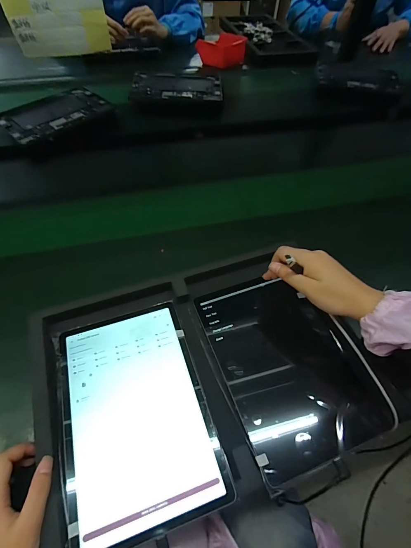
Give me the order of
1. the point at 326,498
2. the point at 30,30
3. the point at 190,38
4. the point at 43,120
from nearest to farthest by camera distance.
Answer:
the point at 30,30
the point at 43,120
the point at 326,498
the point at 190,38

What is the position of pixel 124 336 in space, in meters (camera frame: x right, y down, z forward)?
(-0.115, 0.088, 0.409)

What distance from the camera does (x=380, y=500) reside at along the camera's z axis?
0.94 meters

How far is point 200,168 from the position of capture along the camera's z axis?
0.86m

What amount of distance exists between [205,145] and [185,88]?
0.17 m

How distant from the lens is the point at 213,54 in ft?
3.00

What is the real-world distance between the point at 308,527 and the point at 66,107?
102.7 centimetres

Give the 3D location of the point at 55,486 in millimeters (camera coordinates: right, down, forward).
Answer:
(-159, 225, 304)

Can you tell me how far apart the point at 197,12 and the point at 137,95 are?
1.973 ft

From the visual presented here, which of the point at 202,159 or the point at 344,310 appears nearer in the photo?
the point at 344,310

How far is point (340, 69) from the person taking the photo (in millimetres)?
906

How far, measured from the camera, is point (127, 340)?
1.332ft

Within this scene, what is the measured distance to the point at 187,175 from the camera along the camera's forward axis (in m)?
0.86

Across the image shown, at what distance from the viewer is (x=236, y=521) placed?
1.499 ft

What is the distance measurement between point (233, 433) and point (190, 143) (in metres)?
0.74

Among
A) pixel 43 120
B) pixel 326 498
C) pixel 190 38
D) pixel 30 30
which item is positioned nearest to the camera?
pixel 30 30

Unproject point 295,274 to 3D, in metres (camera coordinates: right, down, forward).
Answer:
(0.110, 0.001, 0.352)

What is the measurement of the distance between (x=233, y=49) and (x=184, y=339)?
36.71 inches

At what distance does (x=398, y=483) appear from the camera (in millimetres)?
947

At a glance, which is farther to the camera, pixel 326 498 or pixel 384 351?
pixel 326 498

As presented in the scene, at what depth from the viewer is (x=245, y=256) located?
0.48 metres

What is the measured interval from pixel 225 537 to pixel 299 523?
0.386 feet

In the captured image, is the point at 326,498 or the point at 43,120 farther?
the point at 326,498
